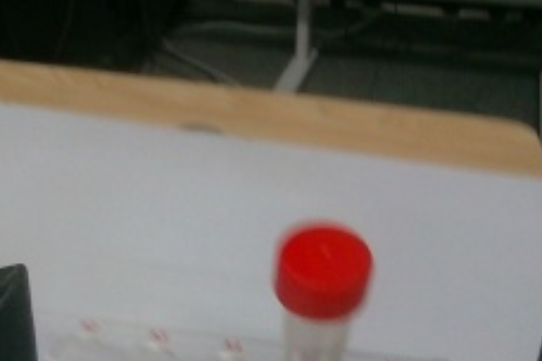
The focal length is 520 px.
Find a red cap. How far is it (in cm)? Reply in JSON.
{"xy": [326, 260], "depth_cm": 10.9}
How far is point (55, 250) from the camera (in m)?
0.295
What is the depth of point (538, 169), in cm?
35.3
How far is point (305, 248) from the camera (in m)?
0.112
